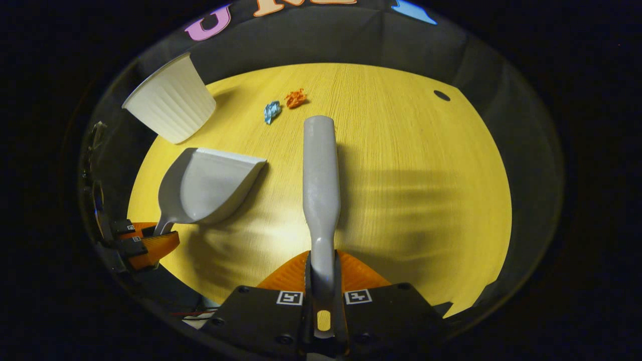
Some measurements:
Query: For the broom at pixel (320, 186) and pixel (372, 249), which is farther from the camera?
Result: Pixel (372, 249), it's more distant.
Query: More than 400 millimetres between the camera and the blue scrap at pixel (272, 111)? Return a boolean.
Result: false
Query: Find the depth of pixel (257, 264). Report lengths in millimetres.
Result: 194 millimetres or so.
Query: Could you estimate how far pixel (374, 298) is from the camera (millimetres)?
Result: It's roughly 60 millimetres from the lens.
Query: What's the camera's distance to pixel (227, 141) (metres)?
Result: Depth: 0.300 metres.
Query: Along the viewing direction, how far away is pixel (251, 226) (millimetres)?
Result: Looks like 219 millimetres.
